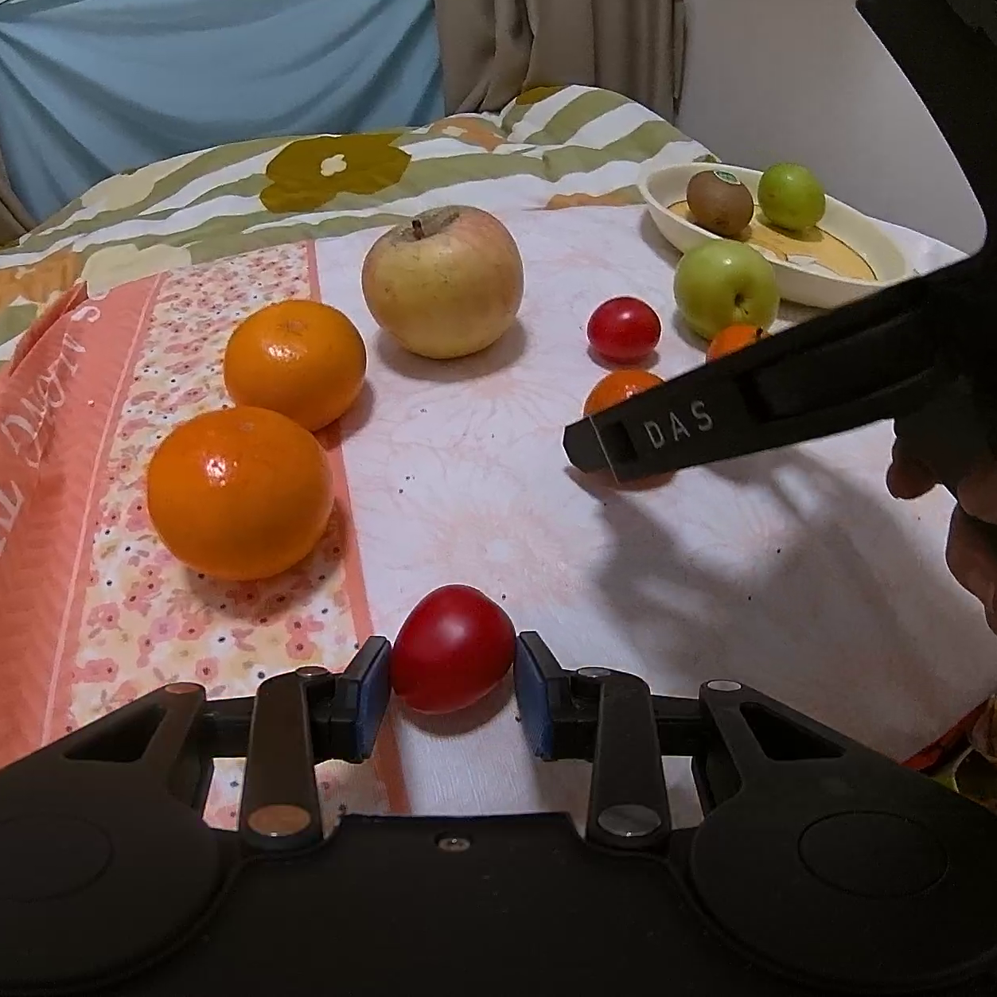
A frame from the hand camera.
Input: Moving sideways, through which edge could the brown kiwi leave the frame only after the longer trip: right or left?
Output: left
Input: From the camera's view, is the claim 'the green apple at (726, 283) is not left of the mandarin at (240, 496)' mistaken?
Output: no
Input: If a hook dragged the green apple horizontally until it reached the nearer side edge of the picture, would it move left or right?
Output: right
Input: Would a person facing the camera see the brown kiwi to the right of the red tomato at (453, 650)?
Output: no
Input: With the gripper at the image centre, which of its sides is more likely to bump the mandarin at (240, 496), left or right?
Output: left
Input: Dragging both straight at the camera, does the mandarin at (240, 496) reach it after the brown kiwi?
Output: no
